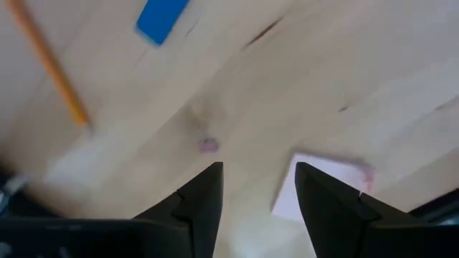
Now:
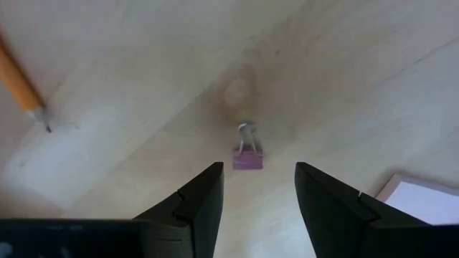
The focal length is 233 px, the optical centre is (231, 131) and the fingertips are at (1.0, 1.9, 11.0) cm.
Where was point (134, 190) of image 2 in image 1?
[135, 180]
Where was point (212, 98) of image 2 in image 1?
[184, 114]
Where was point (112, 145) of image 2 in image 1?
[126, 144]
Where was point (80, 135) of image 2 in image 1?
[108, 139]
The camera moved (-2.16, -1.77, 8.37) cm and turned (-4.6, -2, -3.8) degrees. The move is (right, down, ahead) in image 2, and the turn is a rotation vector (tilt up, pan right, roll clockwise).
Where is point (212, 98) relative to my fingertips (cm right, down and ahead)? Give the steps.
Match in image 1: (184, 114)
Lens distortion: small
Without the rotation = (184, 114) rotated by (4.6, 2, 3.8) degrees = (194, 92)
Disparity in x = 194 - 212 = -18 px
Pixels from centre = 194 - 231 = -37 px
Depth = (focal length × move right - pixels from centre × move ahead) / disparity = (233 × (-2.16) - (-37) × 8.37) / (-18) = (-503.28 - (-309.69)) / (-18) = -193.59 / (-18) = 10.8 cm
Right of the camera = (x - centre x) × depth / focal length = (212 - 231) × 10.8 / 233 = -0.9 cm
Down from the camera = (y - centre y) × depth / focal length = (98 - 131) × 10.8 / 233 = -1.5 cm
From the fingertips = (right, down, depth) - fingertips = (-0.9, -1.5, 10.8) - (1.0, 1.9, 11.0) = (-1.9, -3.4, -0.2) cm
Is that point where the fingertips would close? no
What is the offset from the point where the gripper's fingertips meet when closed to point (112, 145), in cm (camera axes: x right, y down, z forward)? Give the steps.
Match in image 1: (126, 144)
Lens distortion: small
Without the rotation = (126, 144) rotated by (4.6, 2, 3.8) degrees = (136, 119)
Disparity in y = 119 - 145 = -26 px
Pixels from centre = 119 - 131 = -12 px
Depth = (focal length × move down - pixels from centre × move ahead) / disparity = (233 × (-1.77) - (-12) × 8.37) / (-26) = (-412.41 - (-100.44)) / (-26) = -311.97 / (-26) = 12.0 cm
Right of the camera = (x - centre x) × depth / focal length = (112 - 231) × 12.0 / 233 = -6.1 cm
Down from the camera = (y - centre y) × depth / focal length = (145 - 131) × 12.0 / 233 = 0.7 cm
From the fingertips = (right, down, depth) - fingertips = (-6.1, 0.7, 12.0) - (1.0, 1.9, 11.0) = (-7.1, -1.2, 1.0) cm
Is that point where the fingertips would close? no
